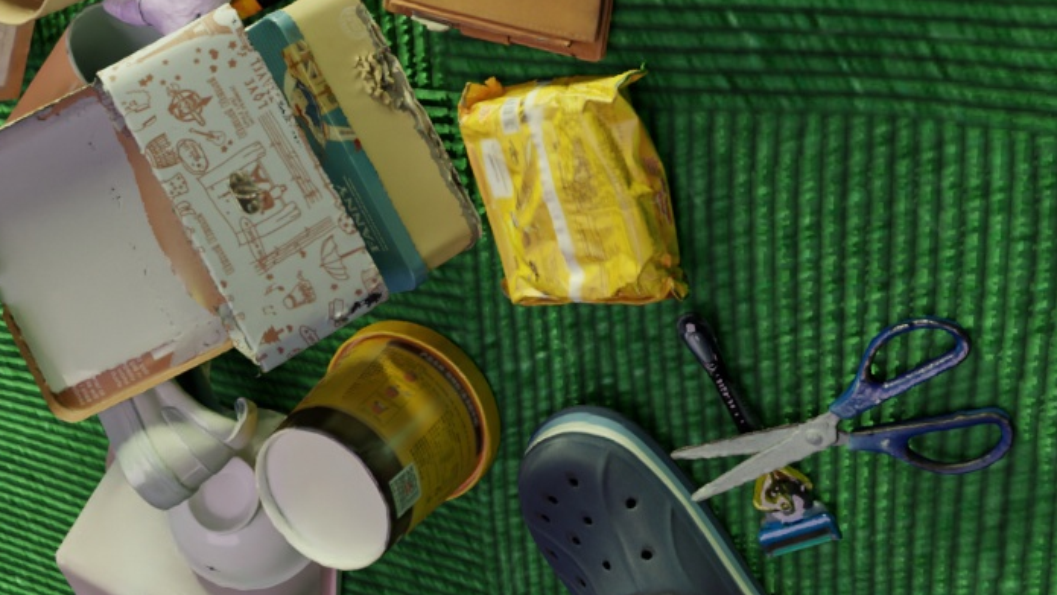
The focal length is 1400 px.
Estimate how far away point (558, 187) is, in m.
0.718
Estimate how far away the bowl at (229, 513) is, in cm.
90.2
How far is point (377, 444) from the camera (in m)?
0.775
